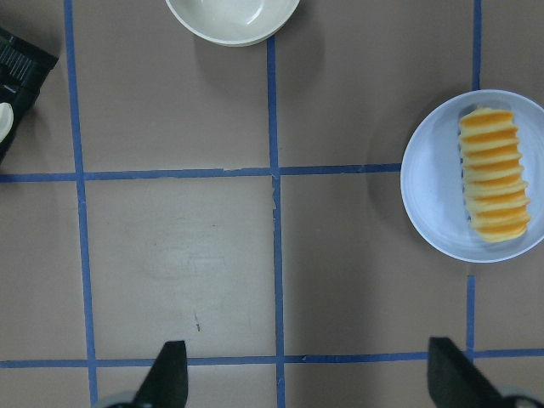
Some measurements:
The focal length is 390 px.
How long is the bread in reality? -> 15 cm
